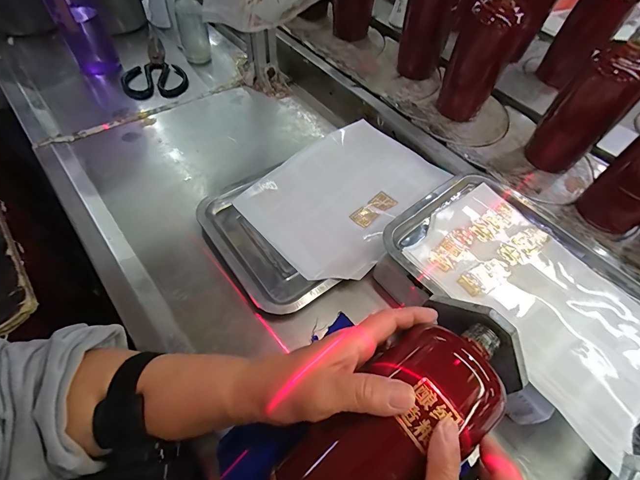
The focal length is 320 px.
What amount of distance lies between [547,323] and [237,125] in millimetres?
525

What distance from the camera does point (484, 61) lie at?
19.20 inches

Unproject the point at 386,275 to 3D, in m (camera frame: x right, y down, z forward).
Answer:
(0.077, 0.041, 0.375)

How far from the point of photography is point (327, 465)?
0.704 feet

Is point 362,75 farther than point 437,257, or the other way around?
point 362,75

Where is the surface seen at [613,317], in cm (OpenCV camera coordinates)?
(31.0, 8.2, 34.1)

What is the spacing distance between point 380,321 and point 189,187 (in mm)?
353

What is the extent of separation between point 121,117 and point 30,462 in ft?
1.571

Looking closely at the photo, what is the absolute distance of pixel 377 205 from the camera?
0.473m

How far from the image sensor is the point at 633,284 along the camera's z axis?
0.367 meters

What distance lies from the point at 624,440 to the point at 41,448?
447 mm

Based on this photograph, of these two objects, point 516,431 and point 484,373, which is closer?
point 484,373

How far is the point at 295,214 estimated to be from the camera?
45.9cm

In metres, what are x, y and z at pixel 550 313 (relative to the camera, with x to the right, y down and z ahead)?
(0.246, 0.078, 0.343)

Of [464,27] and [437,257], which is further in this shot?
[464,27]

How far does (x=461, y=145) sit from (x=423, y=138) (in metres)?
0.064

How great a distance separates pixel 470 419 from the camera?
0.214 meters

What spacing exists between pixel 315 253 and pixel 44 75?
718 millimetres

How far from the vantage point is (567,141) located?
467 mm

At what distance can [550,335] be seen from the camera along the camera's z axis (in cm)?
32.8

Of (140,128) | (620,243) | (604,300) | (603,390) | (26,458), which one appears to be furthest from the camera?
(140,128)

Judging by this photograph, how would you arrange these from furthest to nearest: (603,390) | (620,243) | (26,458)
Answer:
(620,243)
(603,390)
(26,458)

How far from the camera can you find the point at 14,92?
2.598 ft
